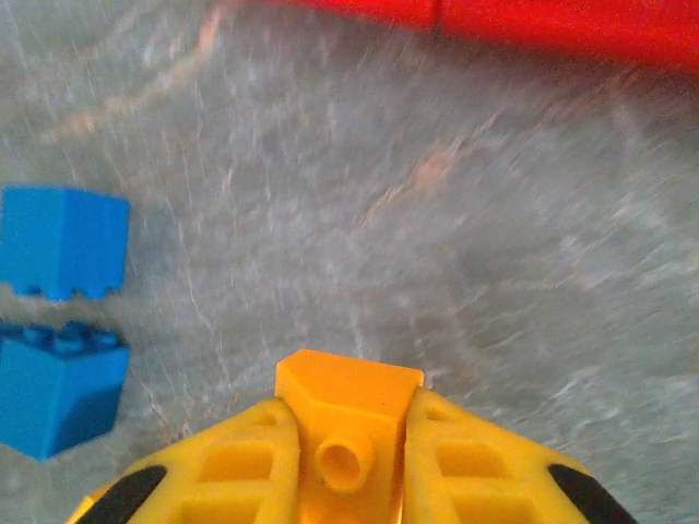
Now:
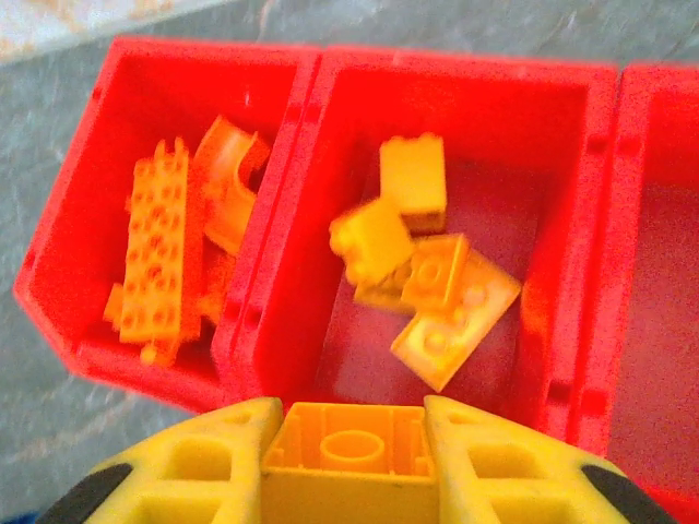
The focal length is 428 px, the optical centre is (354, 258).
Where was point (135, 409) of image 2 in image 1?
[213, 61]
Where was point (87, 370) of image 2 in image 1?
out of view
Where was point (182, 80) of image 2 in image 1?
out of view
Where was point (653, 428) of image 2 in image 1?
out of view
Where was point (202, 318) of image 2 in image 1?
out of view
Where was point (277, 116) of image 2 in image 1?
out of view
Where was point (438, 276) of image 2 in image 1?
out of view
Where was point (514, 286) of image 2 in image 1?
out of view
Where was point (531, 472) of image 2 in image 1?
on the gripper
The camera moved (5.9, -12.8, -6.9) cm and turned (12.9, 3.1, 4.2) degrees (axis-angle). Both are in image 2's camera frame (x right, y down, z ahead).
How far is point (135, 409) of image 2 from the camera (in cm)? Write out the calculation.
Match in image 1: (213, 61)
Lens distortion: small
With the camera's turn undone = (213, 61) rotated by (-12.9, -3.1, -4.2) degrees = (188, 177)
Parallax in y = 177 - 409 = -232 px
Pixels from centre = 177 - 258 = -81 px
Depth = (focal length · move down - pixels from centre · move ahead) / parallax = (428 · (-12.8) - (-81) · (-6.9)) / (-232) = (-5478.4 - 558.9) / (-232) = -6037.3 / (-232) = 26.0 cm
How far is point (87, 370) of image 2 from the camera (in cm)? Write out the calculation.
Match in image 1: out of view, so can't triangulate
Estimated depth ≈ 23.0 cm
